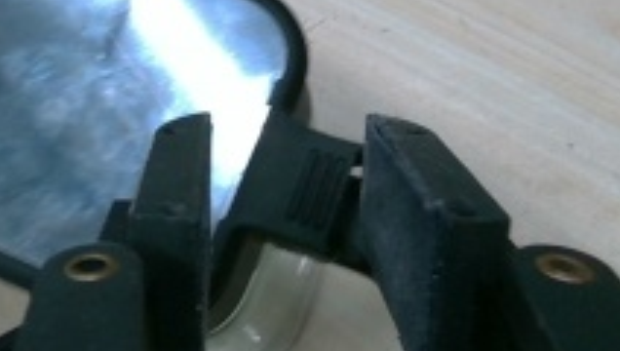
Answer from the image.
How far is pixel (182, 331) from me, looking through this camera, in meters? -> 0.077 meters.
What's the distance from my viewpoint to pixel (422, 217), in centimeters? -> 8.2 centimeters.
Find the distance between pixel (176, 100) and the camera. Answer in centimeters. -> 13.5 centimeters.
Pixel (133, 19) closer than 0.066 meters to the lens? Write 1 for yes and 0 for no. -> 0
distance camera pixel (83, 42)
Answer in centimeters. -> 13.5 centimeters.
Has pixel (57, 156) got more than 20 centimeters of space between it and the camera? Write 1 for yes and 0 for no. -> 0
